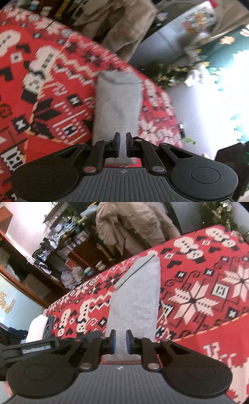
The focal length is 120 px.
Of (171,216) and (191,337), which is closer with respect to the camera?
(191,337)

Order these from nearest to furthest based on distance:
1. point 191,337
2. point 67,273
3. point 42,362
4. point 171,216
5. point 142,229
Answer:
point 42,362 → point 191,337 → point 142,229 → point 171,216 → point 67,273

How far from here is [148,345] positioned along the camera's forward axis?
79 mm

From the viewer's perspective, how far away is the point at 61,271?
213.4 cm

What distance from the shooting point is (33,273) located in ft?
7.50

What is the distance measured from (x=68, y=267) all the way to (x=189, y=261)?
2056 millimetres

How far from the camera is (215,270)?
0.18 meters

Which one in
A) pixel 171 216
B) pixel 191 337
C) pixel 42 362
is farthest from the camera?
pixel 171 216

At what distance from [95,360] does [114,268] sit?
38.9 cm

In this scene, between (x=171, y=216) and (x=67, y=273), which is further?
(x=67, y=273)

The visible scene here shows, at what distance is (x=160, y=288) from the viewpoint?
0.805ft

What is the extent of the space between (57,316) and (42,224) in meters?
2.13

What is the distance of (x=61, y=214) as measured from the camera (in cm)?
120.4

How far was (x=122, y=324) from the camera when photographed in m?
0.21

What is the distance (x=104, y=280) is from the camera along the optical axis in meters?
0.41

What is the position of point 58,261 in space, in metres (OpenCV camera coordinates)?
(-1.297, -0.922, 2.091)

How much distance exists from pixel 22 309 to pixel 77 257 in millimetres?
1215

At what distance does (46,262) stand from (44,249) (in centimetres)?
28.6

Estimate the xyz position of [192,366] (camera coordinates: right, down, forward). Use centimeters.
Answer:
(4.1, 3.6, 4.9)

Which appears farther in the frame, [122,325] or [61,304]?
[61,304]

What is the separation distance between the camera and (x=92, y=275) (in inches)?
68.05

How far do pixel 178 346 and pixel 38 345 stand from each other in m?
0.14

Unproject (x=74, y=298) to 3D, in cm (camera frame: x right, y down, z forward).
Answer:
(-19.4, -2.4, 47.0)
